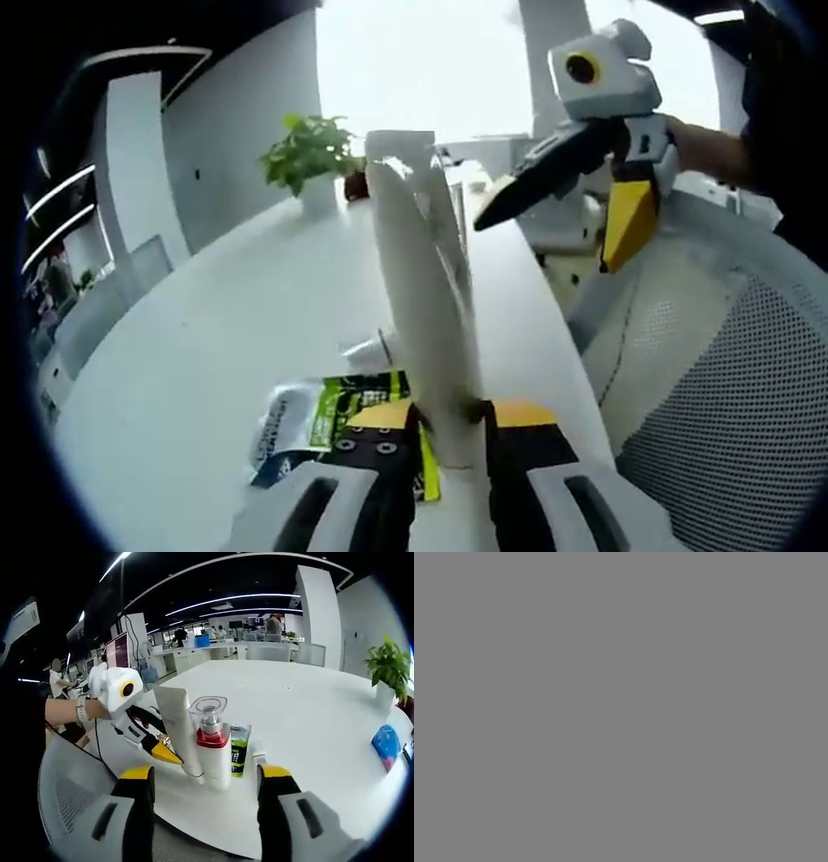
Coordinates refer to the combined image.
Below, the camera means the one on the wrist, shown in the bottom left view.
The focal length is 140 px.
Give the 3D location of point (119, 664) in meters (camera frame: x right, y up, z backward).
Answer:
(-0.505, 0.251, -0.657)

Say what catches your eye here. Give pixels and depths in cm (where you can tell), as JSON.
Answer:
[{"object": "white squeeze tube", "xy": [176, 726], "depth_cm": 16.5}, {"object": "green-and-black packet", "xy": [239, 746], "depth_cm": 28.8}, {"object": "small white tube", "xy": [259, 752], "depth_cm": 23.6}, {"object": "potted plant", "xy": [390, 668]}]

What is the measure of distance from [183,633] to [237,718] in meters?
4.410

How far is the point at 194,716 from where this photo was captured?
0.150 metres

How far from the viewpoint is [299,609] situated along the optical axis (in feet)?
11.003

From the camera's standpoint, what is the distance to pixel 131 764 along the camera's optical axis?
28.0 cm

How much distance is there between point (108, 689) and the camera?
0.510ft

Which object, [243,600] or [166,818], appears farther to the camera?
[243,600]

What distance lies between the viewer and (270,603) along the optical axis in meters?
3.874

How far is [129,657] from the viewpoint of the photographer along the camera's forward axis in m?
0.602

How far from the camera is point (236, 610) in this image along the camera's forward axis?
15.444 ft

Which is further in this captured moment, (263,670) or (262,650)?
(262,650)

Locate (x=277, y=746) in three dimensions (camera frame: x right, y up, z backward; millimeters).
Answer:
(162, -90, -267)

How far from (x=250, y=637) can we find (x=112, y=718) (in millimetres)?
3914

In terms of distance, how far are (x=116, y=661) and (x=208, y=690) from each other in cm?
58.8

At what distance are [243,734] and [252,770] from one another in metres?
0.104

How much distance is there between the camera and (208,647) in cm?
261.2

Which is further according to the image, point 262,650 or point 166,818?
point 262,650
